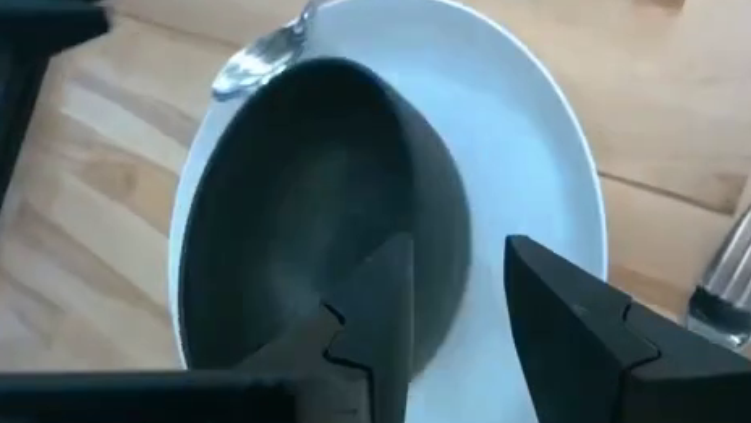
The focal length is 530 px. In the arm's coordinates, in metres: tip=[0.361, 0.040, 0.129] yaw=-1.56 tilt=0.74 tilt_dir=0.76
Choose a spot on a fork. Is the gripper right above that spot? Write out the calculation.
Fork: pixel (740, 268)
Spot straight below the gripper: (615, 256)
Error right in the picture ≈ 0.047 m
Error up in the picture ≈ -0.005 m
Picture right, in the arm's axes = (cos(yaw), sin(yaw)) = (cos(-1.56), sin(-1.56)) = (0.011, -1.000)
Picture up, in the arm's axes = (-sin(yaw), cos(yaw)) = (1.000, 0.011)
Move = error right * picture right + error up * picture up = 0.047 * (0.011, -1.000) + (-0.005) * (1.000, 0.011) = (-0.004, -0.047) m
New position = tip + move = (0.361, 0.040) + (-0.004, -0.047) = (0.357, -0.007) m
Distance to move = sqrt((-0.004)^2 + (-0.047)^2) = 0.047 m
Lined up (within 0.02 m)? 0.047 >= 0.02, so no
